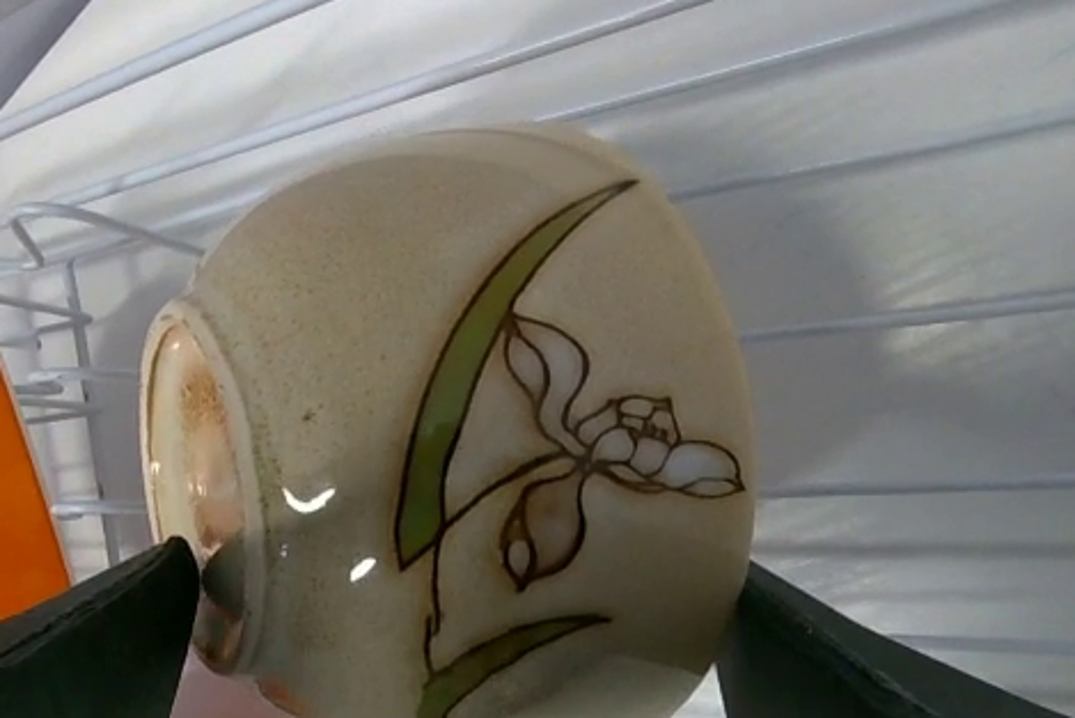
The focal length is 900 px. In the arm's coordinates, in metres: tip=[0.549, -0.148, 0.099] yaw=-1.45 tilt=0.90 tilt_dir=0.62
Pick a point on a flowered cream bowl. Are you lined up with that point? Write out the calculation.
Flowered cream bowl: at (491, 436)
Where the gripper would land if lowered straight down: (451, 571)
Gap right in the picture ≈ 0.024 m
Gap up in the picture ≈ 0.026 m
Picture right, in the arm's axes = (cos(yaw), sin(yaw)) = (cos(-1.45), sin(-1.45)) = (0.121, -0.993)
Picture up, in the arm's axes = (-sin(yaw), cos(yaw)) = (0.993, 0.121)
Move = gap right × picture right + gap up × picture up = 0.024 × (0.121, -0.993) + 0.026 × (0.993, 0.121) = (0.029, -0.021) m
Target = tip + move = (0.549, -0.148) + (0.029, -0.021) = (0.578, -0.169) m
Distance to move = √(0.029² + (-0.021)²) = 0.036 m
Lined up (within 0.02 m)? 0.036 ≥ 0.02, so no
